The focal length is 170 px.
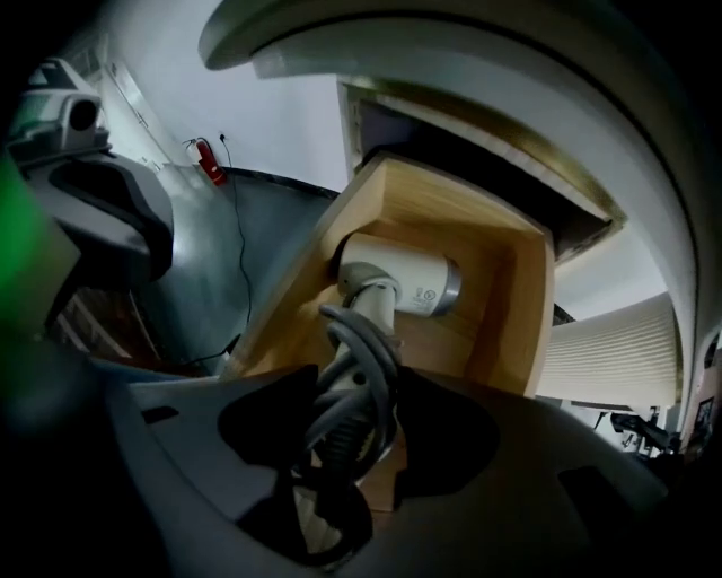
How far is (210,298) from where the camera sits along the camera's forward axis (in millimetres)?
813

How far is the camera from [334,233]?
0.470 ft

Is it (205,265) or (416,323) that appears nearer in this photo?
(416,323)

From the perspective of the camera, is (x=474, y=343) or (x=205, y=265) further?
(x=205, y=265)

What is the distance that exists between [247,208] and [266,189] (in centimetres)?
19.5

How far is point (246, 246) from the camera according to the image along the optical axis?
2.975 ft

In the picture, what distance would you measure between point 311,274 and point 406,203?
6.04 inches

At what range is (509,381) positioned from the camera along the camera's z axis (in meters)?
0.11

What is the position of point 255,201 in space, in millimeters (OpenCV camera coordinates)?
(-745, -588, 1012)

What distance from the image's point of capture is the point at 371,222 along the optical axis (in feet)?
0.71

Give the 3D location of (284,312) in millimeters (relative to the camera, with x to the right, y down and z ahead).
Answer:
(-61, 21, 127)

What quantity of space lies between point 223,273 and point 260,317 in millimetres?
1066

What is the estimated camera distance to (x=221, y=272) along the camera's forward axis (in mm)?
862

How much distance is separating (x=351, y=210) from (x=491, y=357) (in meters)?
0.21

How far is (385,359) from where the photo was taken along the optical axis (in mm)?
88

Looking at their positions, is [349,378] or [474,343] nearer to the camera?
[349,378]

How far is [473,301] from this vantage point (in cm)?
20.0
